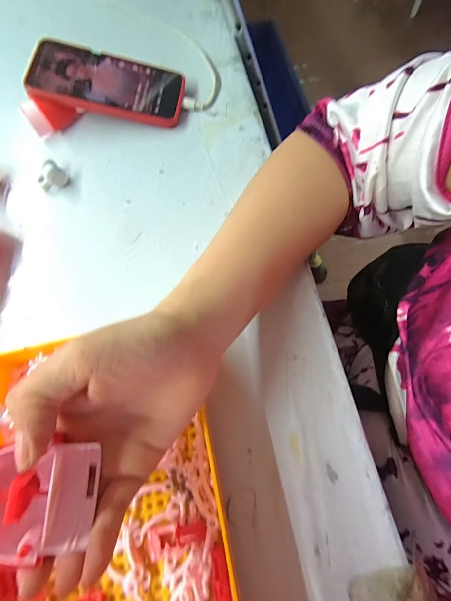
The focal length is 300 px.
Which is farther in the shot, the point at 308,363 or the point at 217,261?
the point at 308,363

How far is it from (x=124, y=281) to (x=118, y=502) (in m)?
0.19

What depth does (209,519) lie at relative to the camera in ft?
0.61

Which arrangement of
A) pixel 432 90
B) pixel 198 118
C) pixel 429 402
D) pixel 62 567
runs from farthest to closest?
pixel 198 118, pixel 429 402, pixel 432 90, pixel 62 567

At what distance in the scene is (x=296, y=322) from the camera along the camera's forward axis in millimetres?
254

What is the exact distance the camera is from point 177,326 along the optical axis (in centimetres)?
15.8

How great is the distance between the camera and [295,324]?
25.4 cm

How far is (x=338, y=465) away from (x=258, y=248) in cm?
16.3

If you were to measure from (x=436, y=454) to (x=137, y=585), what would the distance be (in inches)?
9.29

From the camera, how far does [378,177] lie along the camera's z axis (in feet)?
0.75

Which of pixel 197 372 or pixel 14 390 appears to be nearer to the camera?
pixel 14 390

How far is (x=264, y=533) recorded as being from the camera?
202 millimetres

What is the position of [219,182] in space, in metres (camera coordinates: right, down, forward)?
(-0.006, -0.125, 0.321)

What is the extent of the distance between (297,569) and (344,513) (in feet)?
0.15

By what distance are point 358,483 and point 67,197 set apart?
369 millimetres

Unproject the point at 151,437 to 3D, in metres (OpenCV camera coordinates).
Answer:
(-0.042, 0.077, 0.170)

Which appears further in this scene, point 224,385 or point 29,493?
point 224,385

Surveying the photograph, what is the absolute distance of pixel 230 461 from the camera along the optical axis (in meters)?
0.22

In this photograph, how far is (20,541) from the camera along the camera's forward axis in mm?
133

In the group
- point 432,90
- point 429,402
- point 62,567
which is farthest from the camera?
point 429,402

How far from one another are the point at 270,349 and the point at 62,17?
0.67m

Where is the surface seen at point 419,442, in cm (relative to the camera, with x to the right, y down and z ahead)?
(16.3, 11.9, 25.4)

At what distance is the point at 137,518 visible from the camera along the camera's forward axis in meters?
0.20
